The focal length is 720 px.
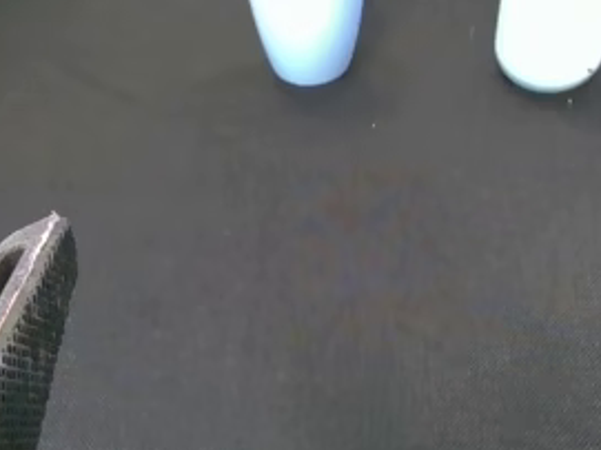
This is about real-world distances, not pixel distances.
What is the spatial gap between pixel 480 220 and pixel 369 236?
89 millimetres

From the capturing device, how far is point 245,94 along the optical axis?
0.70 metres

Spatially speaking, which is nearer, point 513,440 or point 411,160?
point 513,440

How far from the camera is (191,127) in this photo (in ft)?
2.19

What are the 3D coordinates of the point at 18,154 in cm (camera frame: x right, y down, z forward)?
(-25.5, -6.4, 64.6)

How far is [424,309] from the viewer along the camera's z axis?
0.52 metres

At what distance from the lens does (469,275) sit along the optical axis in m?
0.54

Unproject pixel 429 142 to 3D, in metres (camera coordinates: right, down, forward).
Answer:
(0.113, -0.071, 0.642)

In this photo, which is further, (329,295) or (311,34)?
(311,34)

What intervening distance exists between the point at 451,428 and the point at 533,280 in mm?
142

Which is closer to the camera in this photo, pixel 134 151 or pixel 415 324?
pixel 415 324

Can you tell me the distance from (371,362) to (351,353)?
0.01m

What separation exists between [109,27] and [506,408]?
0.58 metres

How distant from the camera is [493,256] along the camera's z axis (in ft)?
1.80

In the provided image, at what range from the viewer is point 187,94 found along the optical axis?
70.4 cm

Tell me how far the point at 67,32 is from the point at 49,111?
0.14 meters

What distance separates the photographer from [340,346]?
495 mm

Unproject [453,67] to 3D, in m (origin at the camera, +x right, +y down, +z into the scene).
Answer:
(0.150, -0.154, 0.721)

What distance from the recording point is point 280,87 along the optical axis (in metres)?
0.71

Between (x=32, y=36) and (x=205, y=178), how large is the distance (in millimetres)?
312

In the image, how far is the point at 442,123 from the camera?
662mm
